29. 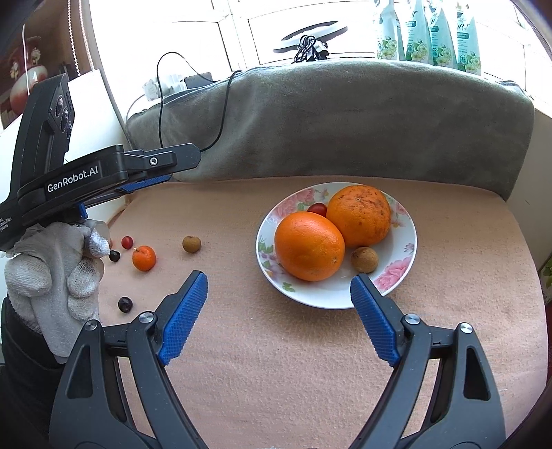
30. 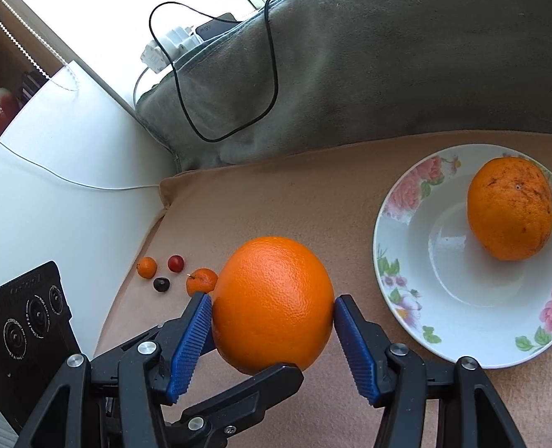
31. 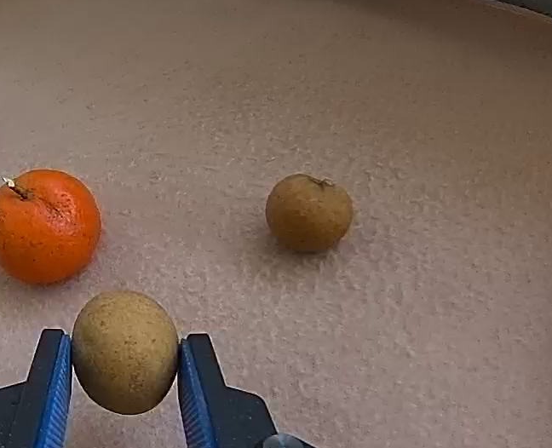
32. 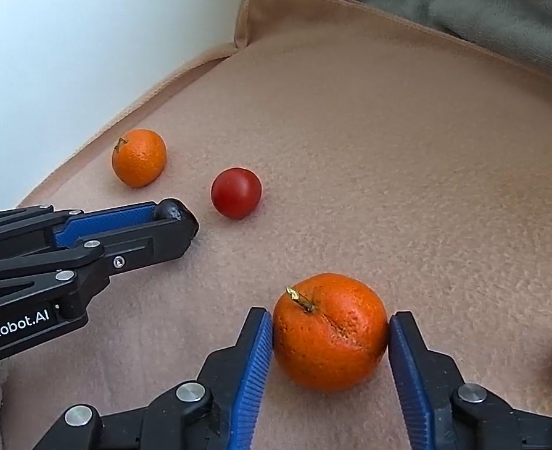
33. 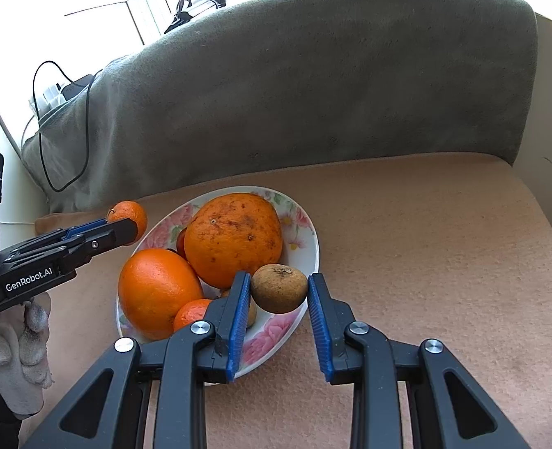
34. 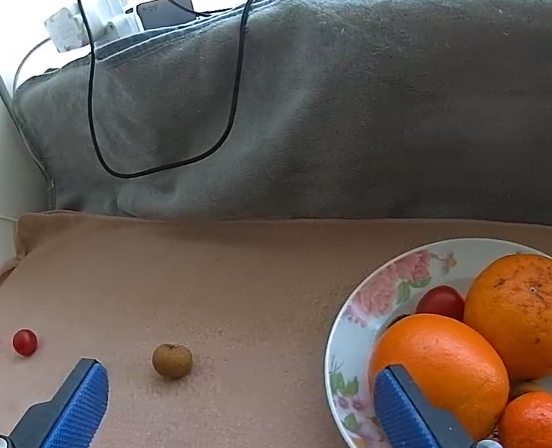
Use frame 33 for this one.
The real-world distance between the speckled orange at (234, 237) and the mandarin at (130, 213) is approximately 9.2 cm.
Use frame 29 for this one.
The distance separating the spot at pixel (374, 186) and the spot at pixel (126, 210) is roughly 55.6 cm.
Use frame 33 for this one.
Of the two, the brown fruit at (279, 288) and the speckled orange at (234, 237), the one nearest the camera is the brown fruit.
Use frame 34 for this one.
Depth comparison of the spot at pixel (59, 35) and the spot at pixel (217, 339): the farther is the spot at pixel (59, 35).
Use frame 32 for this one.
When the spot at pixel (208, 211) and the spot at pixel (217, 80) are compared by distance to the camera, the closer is the spot at pixel (208, 211).
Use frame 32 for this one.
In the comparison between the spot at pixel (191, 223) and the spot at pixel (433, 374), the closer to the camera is the spot at pixel (433, 374).
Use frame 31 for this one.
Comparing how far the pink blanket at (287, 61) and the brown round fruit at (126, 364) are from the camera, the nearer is the brown round fruit.
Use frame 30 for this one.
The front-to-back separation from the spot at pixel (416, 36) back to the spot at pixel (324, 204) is 13.2 cm.
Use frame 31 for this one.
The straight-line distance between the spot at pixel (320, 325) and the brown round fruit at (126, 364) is 6.9 cm.
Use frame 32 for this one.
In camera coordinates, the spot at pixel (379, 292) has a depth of 14.4 cm.
